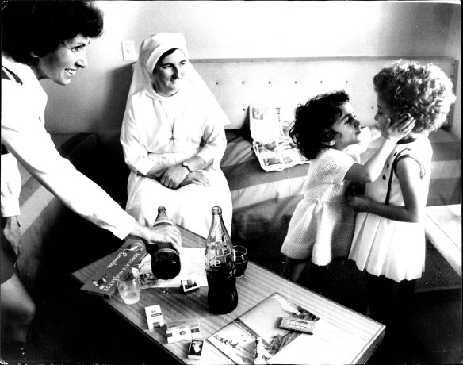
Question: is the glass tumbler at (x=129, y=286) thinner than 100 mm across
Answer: yes

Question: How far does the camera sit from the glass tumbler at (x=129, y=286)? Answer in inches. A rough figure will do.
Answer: It's 64 in away.

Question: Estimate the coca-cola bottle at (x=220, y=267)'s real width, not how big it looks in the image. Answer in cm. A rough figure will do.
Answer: 8 cm wide.

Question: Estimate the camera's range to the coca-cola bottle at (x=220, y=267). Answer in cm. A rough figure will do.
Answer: Close to 154 cm.

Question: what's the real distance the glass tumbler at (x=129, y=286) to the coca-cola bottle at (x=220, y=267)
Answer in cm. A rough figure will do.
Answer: 29 cm

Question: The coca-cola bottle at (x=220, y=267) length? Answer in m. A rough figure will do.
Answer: 0.30 m or so.

